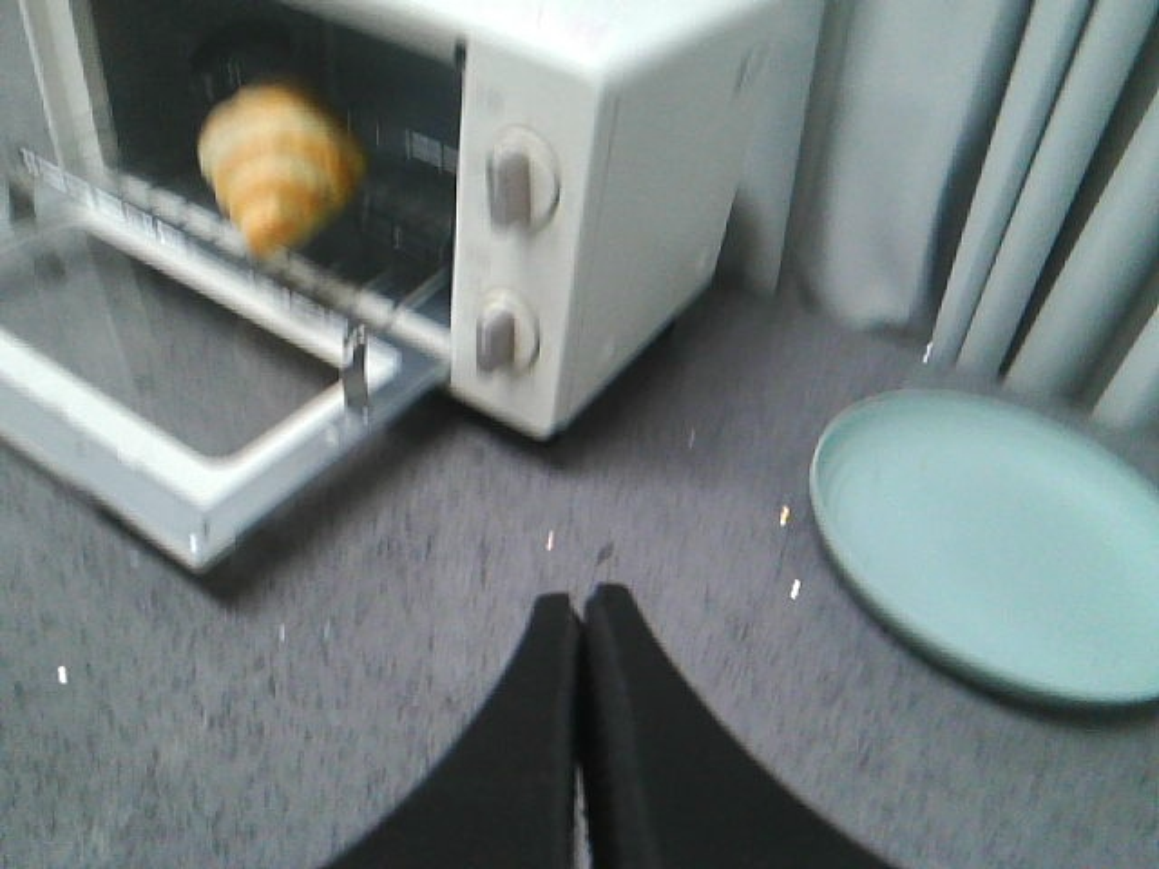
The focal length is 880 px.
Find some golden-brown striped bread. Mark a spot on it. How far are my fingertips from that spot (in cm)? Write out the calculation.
Where the fingertips would meet: pixel (591, 656), depth ≈ 11.7 cm
Golden-brown striped bread: pixel (283, 167), depth ≈ 44.7 cm
Forward = object depth − fingertip depth = 44.7 − 11.7 = 33.0 cm
Right of the fingertips ≈ -15.3 cm
Down from the fingertips ≈ -15.6 cm
Distance = √(forward² + right² + down²) = √(33.0² + (-15.3)² + (-15.6)²) = 39.6 cm
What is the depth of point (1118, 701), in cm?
38.6
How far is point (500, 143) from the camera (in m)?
0.38
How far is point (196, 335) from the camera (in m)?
0.51
